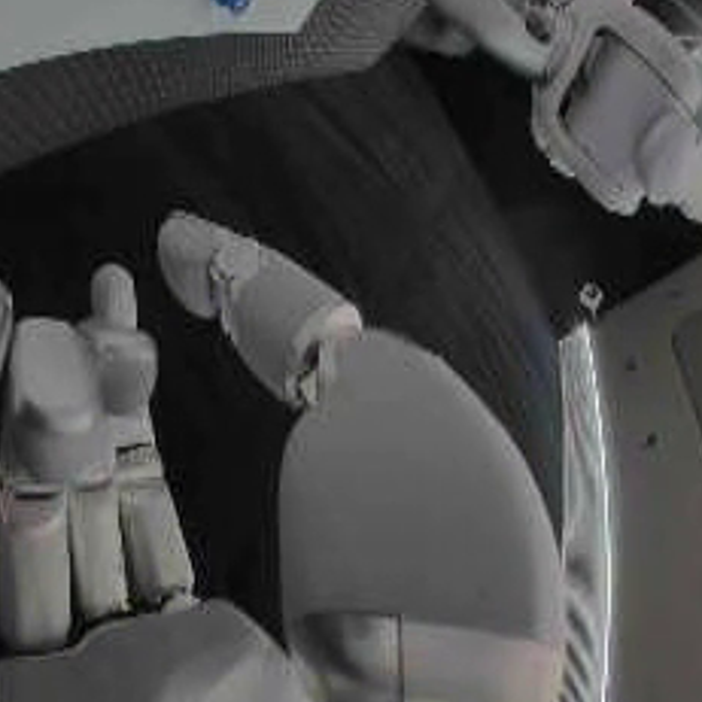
What's the distance from my viewpoint to pixel (13, 44)? -> 119 millimetres.
Estimate depth: pixel (129, 74). -> 217 millimetres.
How far is pixel (332, 147) from me, looking through this camera? -> 1413 millimetres.
the depth at pixel (31, 132)? -> 173 millimetres.
What is the depth value of pixel (387, 107)? -> 1919 millimetres.
How far is pixel (25, 56) from me, looking through this camera? -> 130 millimetres.
Estimate the distance from the camera to pixel (536, 211). -> 3027 millimetres.
Quick check: how far is pixel (129, 74) from pixel (31, 132)? -> 74 millimetres.
